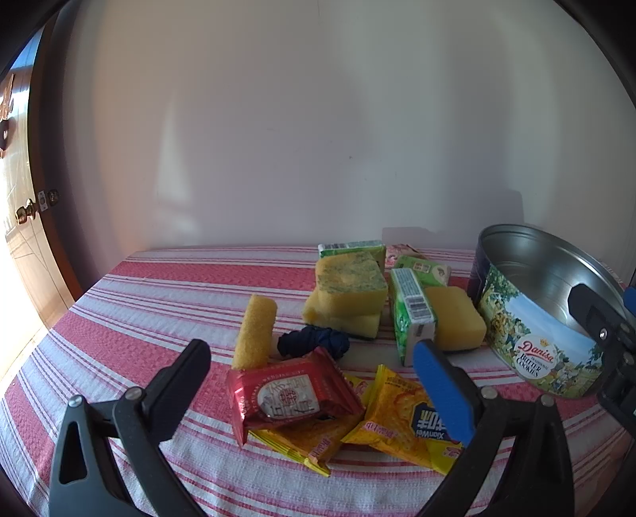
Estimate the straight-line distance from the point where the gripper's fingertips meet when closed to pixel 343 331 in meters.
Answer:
0.067

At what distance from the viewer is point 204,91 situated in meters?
0.261

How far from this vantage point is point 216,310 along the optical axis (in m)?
0.233

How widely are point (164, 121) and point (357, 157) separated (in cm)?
31.8

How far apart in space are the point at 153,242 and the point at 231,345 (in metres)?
0.365

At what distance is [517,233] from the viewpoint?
24.4 centimetres

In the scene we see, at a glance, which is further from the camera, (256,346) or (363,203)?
(363,203)

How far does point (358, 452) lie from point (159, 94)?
511 millimetres

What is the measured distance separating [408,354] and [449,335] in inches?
1.37

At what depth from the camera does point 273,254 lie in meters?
0.329

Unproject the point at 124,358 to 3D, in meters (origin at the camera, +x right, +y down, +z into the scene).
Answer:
(-0.186, 0.088, 0.175)

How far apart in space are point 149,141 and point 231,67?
0.651 feet

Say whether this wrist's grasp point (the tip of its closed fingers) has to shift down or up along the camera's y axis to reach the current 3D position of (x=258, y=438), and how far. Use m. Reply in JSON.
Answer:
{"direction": "down", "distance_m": 0.062}

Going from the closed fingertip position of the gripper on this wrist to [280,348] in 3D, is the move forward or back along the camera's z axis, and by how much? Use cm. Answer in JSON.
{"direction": "forward", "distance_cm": 4.7}

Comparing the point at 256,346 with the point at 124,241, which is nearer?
the point at 256,346

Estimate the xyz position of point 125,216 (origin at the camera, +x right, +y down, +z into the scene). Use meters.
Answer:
(-0.411, -0.114, 0.408)

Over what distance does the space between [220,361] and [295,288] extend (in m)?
0.113

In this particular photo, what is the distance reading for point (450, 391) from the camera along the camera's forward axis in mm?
69

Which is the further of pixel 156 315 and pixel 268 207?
pixel 268 207

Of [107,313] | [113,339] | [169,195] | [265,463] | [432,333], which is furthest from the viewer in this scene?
[169,195]

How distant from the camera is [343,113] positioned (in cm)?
25.4

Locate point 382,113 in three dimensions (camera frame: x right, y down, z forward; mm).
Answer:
(84, -188, 243)

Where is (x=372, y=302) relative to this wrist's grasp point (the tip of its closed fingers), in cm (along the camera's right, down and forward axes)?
(4.5, -1.0, 4.7)

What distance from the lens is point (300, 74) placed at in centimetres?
23.4

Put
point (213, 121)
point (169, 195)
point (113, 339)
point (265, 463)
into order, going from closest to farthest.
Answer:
point (265, 463), point (113, 339), point (213, 121), point (169, 195)

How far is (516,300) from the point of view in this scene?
13.4 cm

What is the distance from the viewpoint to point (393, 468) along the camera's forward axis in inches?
3.91
